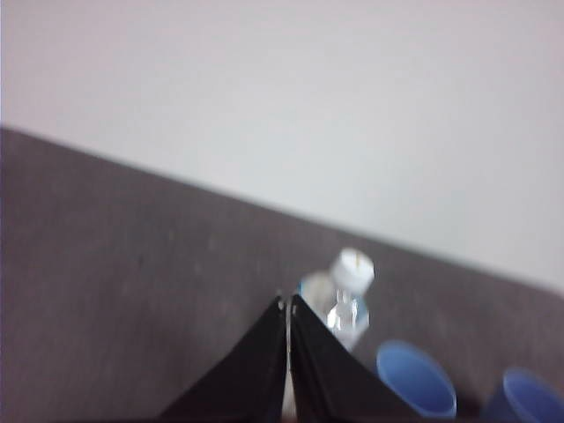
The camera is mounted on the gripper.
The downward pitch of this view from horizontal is 26°.
